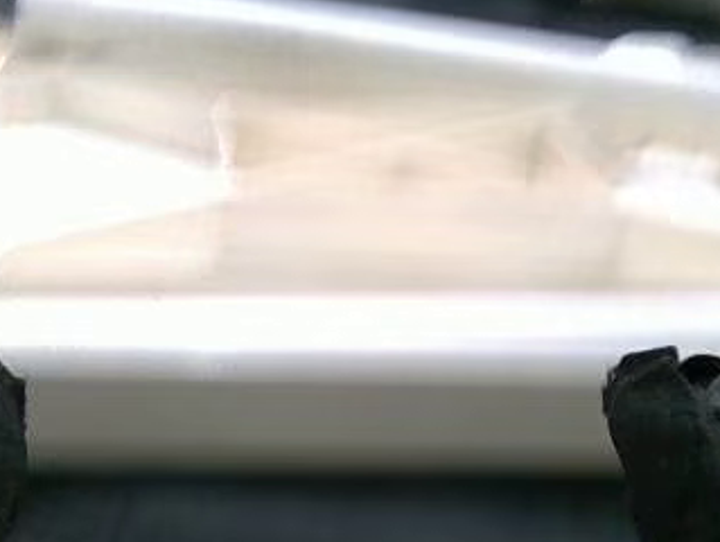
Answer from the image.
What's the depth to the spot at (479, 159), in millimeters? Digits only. 461
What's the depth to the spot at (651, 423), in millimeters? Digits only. 98
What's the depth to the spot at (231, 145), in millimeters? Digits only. 439
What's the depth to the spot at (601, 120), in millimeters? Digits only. 505
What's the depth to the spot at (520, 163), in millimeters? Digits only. 473
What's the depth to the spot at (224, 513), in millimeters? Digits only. 246
